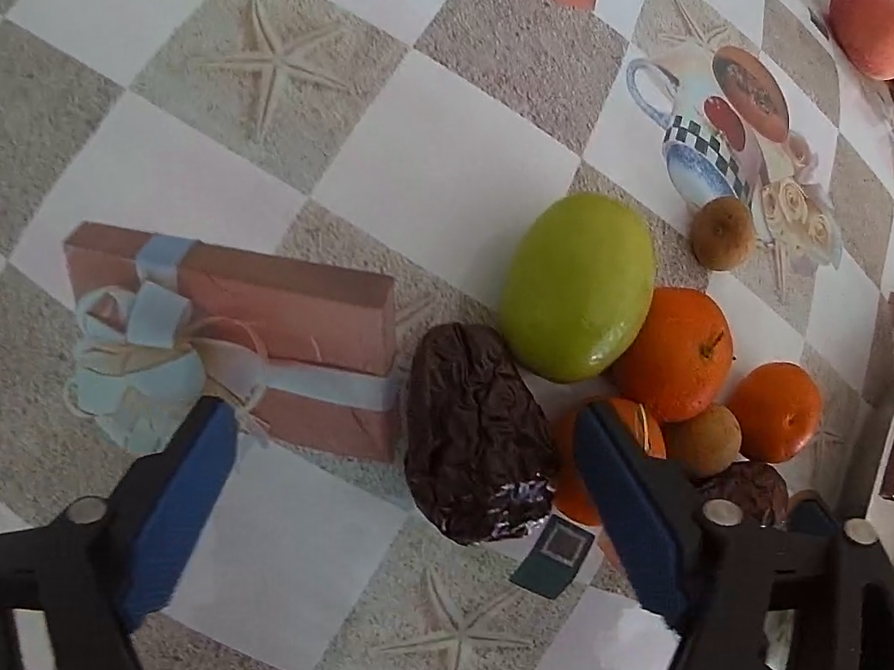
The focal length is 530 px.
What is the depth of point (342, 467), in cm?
13.1
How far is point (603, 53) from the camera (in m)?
0.177
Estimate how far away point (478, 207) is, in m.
0.155
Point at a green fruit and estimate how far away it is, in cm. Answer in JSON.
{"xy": [580, 280], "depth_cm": 11.9}
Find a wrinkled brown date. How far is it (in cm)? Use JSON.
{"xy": [479, 444], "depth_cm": 11.3}
